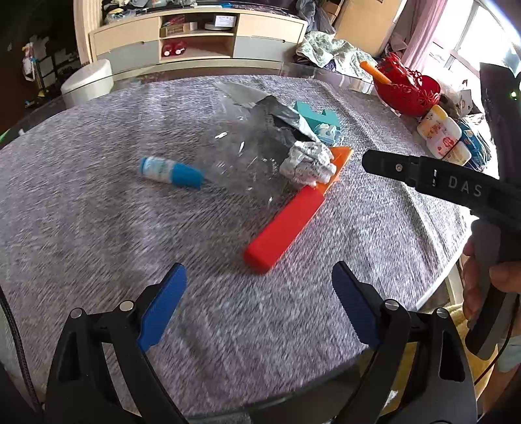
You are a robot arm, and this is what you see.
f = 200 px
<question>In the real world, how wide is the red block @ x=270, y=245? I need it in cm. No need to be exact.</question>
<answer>My estimate is 2 cm.</answer>
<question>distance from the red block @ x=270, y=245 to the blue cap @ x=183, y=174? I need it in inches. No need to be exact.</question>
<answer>Around 3 in, point to point.</answer>
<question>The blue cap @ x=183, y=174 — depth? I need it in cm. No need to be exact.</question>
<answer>I'd say 15 cm.</answer>
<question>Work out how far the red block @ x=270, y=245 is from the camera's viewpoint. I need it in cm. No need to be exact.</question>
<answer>It's about 13 cm away.</answer>
